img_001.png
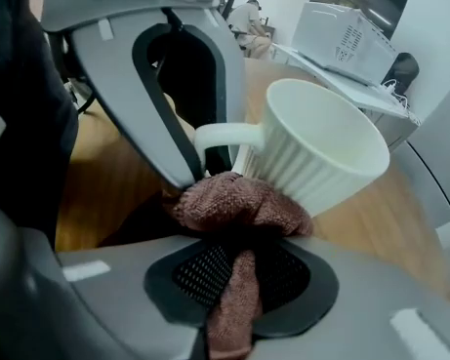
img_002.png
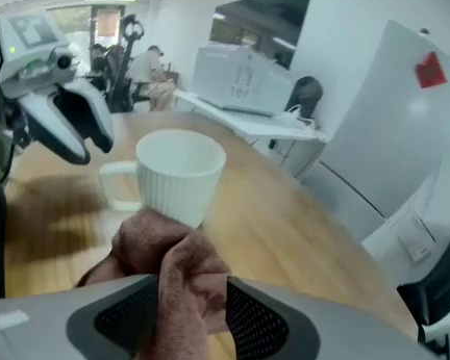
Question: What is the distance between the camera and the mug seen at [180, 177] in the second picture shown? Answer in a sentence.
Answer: The range from the camera to the mug seen at [180, 177] in the second picture shown is 13.0 cm.

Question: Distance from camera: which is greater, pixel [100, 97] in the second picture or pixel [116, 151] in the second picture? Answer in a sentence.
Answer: Of the pair pixel [100, 97] in the second picture and pixel [116, 151] in the second picture, the one farther out is pixel [116, 151] in the second picture.

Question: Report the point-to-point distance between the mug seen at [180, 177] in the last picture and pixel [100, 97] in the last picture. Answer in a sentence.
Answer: The mug seen at [180, 177] in the last picture and pixel [100, 97] in the last picture are 16.2 cm apart.

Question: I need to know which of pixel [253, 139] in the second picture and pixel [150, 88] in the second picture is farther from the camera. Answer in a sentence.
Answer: Comparing pixel [150, 88] in the second picture and pixel [253, 139] in the second picture, the more distant object is pixel [150, 88] in the second picture.

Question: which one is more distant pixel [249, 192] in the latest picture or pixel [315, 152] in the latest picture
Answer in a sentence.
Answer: Of the two, pixel [249, 192] in the latest picture and pixel [315, 152] in the latest picture, the farther is pixel [315, 152] in the latest picture.

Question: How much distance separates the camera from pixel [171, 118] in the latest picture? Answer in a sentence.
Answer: In camera coordinates, pixel [171, 118] in the latest picture has a depth of 50.8 cm.

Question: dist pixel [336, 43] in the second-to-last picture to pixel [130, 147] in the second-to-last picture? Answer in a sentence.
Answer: Measured in 3D, the distance from pixel [336, 43] in the second-to-last picture to pixel [130, 147] in the second-to-last picture is 67.5 cm.

